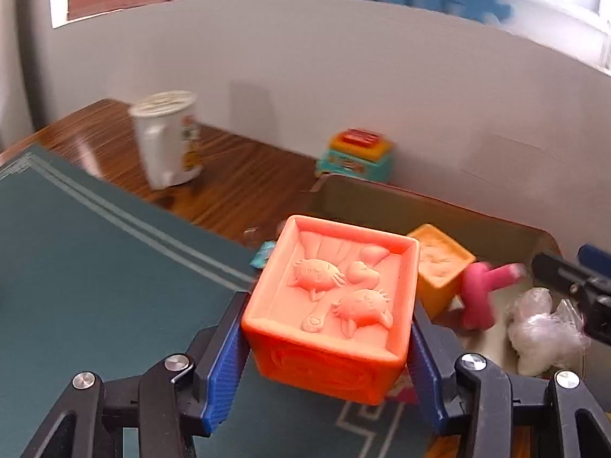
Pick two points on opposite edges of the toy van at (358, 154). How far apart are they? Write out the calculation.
True size: about 8.2 cm
Edge pixels: (325, 152), (393, 158)
Size in the image = sqrt((393 - 325)^2 + (158 - 152)^2) = 68 px
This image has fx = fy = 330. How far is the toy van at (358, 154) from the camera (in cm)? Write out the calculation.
Depth = focal length * true size / size in the image = 330 * 8.2 / 68 = 39.8 cm
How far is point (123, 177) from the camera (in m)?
0.400
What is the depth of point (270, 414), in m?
0.191
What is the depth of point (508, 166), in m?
0.330
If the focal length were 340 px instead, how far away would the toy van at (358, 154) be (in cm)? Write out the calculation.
Depth = focal length * true size / size in the image = 340 * 8.2 / 68 = 41.0 cm
